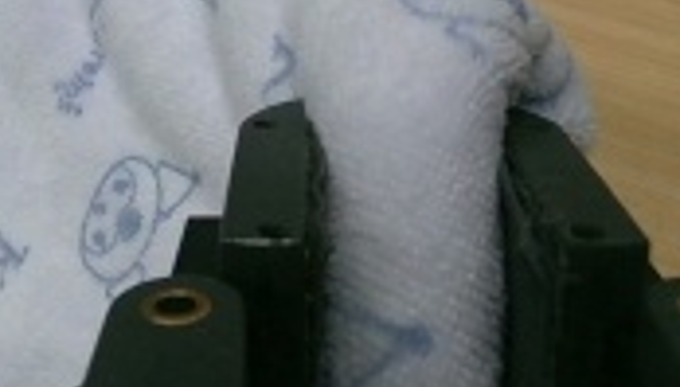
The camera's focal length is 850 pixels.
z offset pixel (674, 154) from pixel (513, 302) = 15.0 centimetres
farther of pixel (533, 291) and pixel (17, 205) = pixel (17, 205)
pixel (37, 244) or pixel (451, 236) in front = pixel (451, 236)
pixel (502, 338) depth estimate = 8.7 centimetres
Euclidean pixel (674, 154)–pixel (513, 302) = 16.8 centimetres
